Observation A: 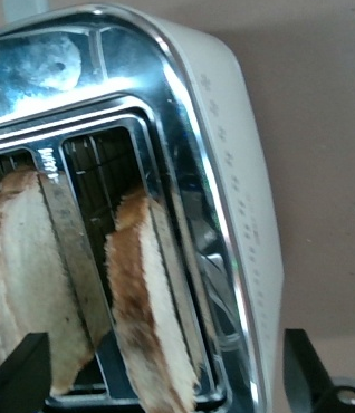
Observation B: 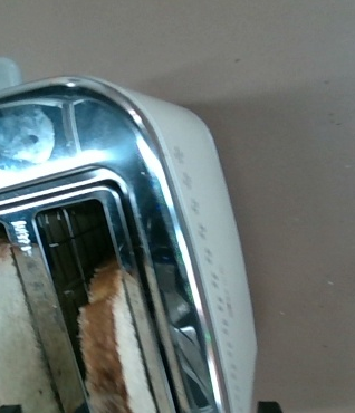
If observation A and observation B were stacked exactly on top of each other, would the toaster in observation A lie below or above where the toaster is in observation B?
Above.
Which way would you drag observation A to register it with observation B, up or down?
Down.
